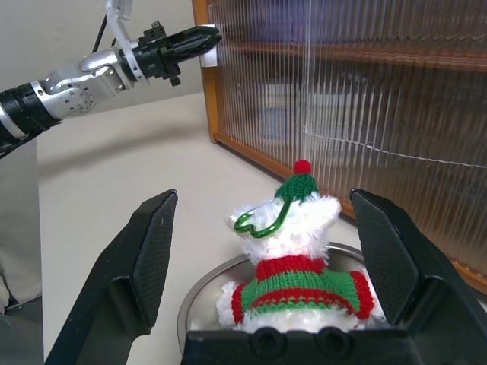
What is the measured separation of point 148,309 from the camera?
75 millimetres

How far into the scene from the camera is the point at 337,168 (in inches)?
12.23

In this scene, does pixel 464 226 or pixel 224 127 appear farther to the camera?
pixel 224 127

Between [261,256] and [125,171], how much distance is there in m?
0.324

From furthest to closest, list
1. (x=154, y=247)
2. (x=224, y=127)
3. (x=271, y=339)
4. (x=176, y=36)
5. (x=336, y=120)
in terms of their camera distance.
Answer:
(x=224, y=127), (x=176, y=36), (x=336, y=120), (x=154, y=247), (x=271, y=339)

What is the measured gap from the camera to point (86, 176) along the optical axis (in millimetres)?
442

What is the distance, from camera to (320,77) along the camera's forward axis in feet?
0.963

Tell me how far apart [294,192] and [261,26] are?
225mm

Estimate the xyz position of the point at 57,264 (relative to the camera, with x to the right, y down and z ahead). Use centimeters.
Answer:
(-17.8, 8.0, 29.3)

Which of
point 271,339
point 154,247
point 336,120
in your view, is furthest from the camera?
point 336,120

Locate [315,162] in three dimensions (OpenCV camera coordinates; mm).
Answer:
(84, -22, 334)

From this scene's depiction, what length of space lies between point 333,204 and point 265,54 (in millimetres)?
226

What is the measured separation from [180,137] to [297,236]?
0.410 m

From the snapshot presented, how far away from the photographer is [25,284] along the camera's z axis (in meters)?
0.937

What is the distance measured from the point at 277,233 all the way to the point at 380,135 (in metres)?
0.143

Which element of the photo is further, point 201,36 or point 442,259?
point 201,36

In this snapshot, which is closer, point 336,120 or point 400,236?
point 400,236

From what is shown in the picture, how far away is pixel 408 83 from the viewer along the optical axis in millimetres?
228

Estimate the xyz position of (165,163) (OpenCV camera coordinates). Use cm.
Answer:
(-11.5, -3.0, 46.9)

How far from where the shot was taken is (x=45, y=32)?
80.4cm

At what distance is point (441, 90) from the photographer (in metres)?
0.211

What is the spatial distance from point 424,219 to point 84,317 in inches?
10.62

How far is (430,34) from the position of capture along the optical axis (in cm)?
20.7
